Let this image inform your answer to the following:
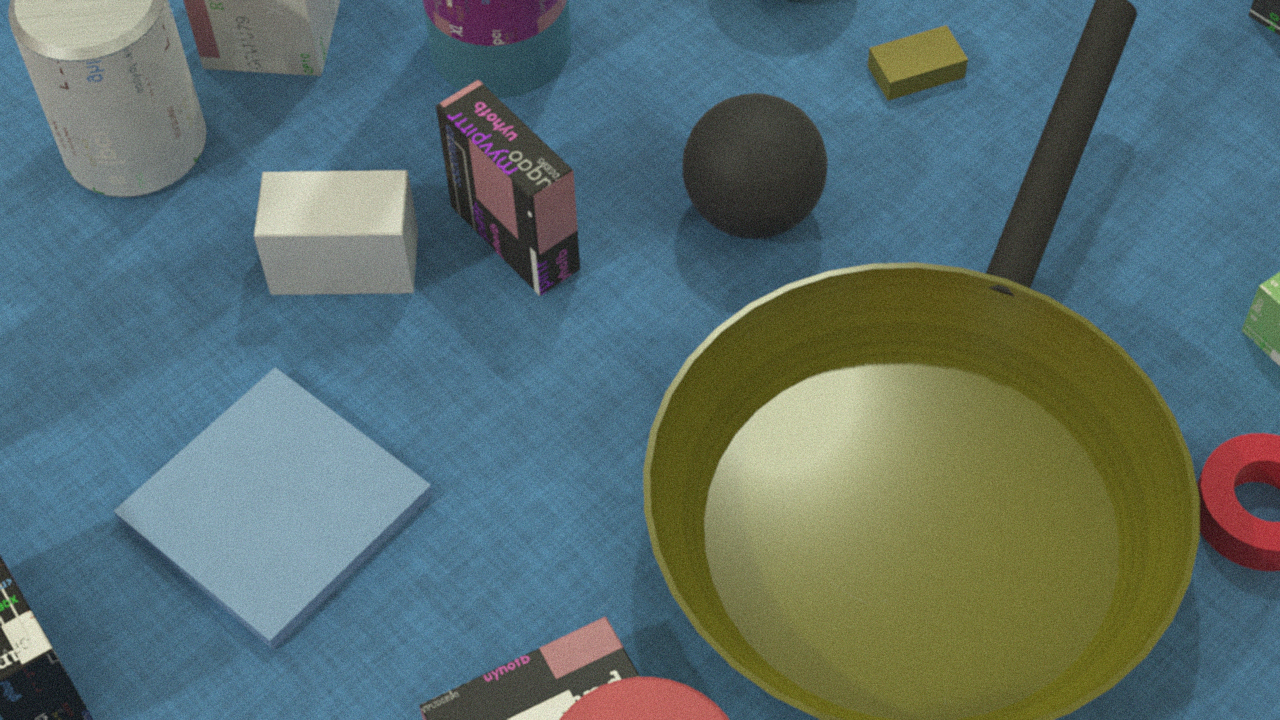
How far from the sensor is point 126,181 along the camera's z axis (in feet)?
3.339

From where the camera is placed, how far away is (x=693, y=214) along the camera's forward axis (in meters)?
1.020

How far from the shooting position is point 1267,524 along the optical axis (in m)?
0.893

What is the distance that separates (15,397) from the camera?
0.966 metres

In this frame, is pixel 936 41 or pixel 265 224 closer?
pixel 265 224

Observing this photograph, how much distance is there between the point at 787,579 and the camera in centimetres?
89.9

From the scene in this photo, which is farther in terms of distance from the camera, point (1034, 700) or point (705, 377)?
point (705, 377)

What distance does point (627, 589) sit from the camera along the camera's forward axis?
90.2 cm

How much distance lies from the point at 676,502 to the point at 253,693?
0.662 ft

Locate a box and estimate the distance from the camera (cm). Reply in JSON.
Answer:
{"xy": [337, 232], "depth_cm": 95.7}

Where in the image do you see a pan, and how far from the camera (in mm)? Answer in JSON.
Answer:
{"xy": [930, 476], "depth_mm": 927}

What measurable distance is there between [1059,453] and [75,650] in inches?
17.78

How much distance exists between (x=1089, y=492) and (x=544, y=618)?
254 mm

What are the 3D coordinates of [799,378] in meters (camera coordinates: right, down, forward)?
(0.075, 0.009, 0.957)

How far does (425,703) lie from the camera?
84.4cm

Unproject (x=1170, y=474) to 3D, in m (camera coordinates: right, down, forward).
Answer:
(0.233, 0.050, 0.888)

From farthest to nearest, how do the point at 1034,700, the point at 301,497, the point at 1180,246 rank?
the point at 1180,246 → the point at 301,497 → the point at 1034,700

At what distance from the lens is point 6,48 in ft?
3.585

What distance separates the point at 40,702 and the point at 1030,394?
462 mm
